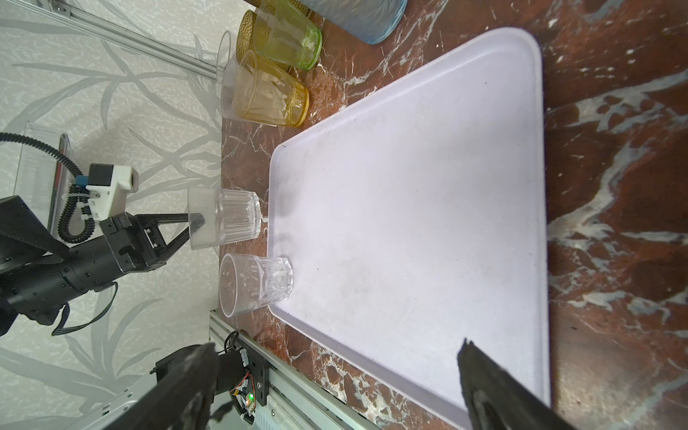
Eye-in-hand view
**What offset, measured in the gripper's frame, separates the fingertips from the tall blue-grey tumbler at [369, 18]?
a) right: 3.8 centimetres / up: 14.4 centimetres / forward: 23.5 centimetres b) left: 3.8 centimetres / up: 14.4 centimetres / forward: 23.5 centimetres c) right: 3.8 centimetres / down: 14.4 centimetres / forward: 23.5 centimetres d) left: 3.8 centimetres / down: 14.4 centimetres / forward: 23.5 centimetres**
a

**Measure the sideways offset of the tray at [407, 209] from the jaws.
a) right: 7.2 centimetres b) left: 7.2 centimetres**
a

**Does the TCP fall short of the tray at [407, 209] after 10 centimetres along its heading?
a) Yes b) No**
a

